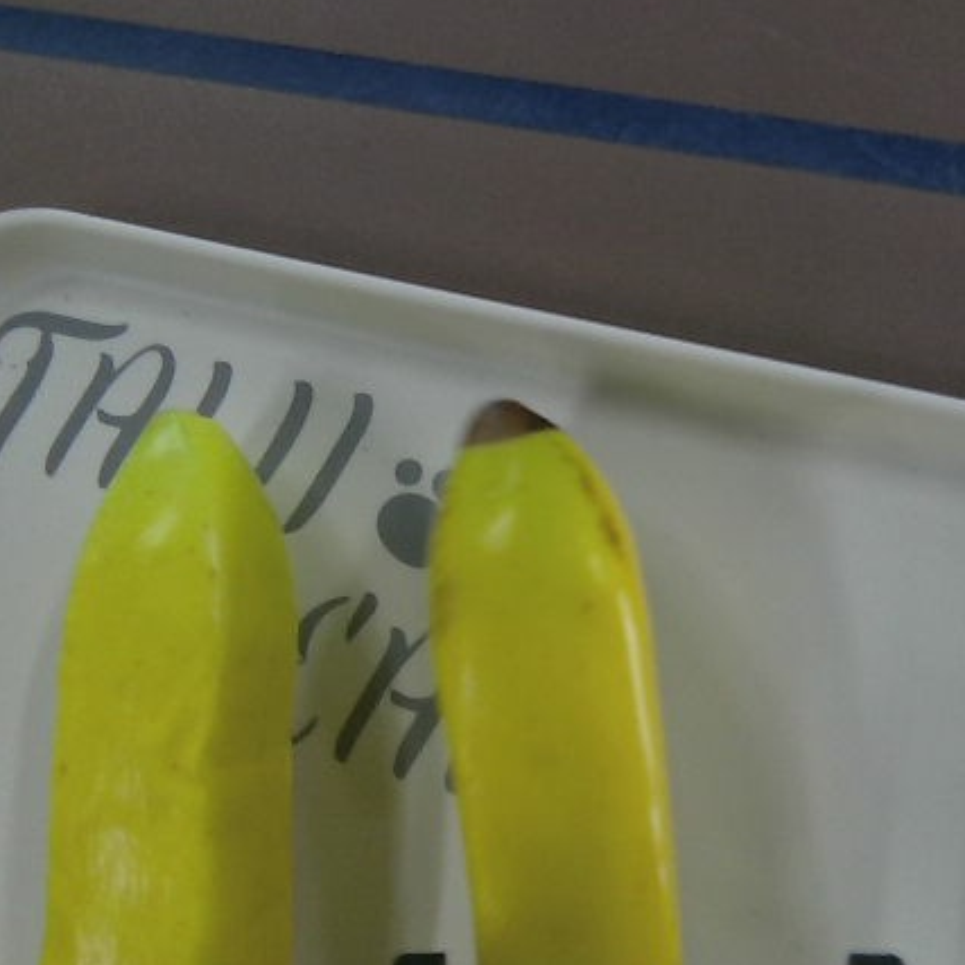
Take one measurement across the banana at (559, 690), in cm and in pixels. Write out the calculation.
True size: about 3.2 cm
Edges: (442, 705), (657, 679)
Size in the image = sqrt((657 - 442)^2 + (705 - 679)^2) = 217 px
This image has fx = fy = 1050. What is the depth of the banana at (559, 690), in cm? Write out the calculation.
Distance = focal length * true size / size in the image = 1050 * 3.2 / 217 = 15.5 cm
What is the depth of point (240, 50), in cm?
21.1
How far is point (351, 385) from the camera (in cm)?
19.6
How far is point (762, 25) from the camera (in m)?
0.198
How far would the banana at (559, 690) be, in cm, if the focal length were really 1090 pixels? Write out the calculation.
Distance = focal length * true size / size in the image = 1090 * 3.2 / 217 = 16.1 cm
